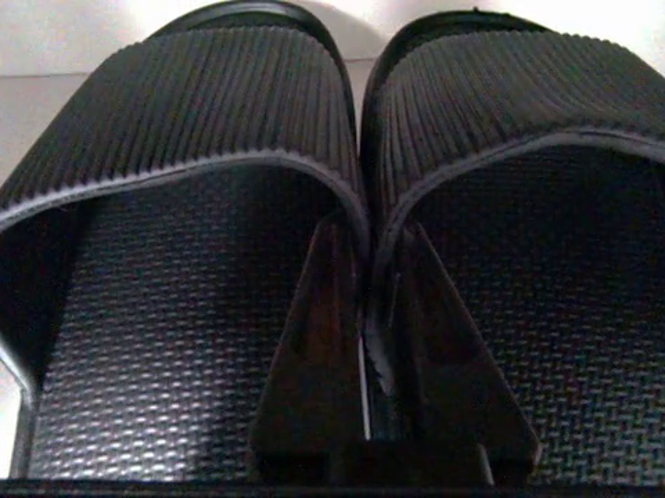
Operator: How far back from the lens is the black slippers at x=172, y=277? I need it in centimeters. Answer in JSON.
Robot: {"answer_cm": 20.3}
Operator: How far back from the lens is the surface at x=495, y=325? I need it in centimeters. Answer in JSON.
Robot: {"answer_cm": 19.4}
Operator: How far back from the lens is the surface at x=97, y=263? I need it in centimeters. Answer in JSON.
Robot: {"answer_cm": 19.7}
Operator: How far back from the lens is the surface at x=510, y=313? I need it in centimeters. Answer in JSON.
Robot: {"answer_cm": 19.9}
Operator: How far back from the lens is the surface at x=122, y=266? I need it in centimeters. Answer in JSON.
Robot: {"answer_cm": 20.0}
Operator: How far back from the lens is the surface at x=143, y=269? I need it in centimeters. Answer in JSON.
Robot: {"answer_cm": 20.1}
